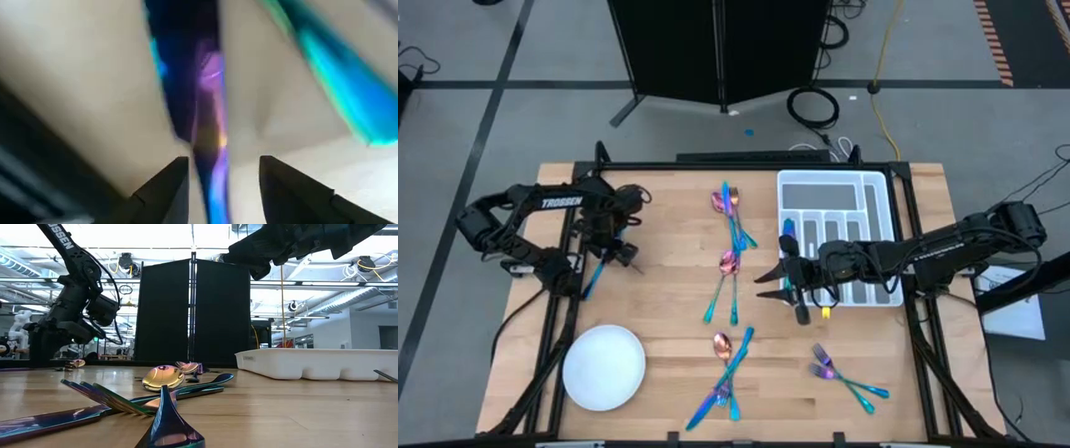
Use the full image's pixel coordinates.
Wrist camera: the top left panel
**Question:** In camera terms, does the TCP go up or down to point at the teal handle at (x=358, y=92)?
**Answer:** Up

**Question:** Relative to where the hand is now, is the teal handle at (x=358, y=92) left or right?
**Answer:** Right

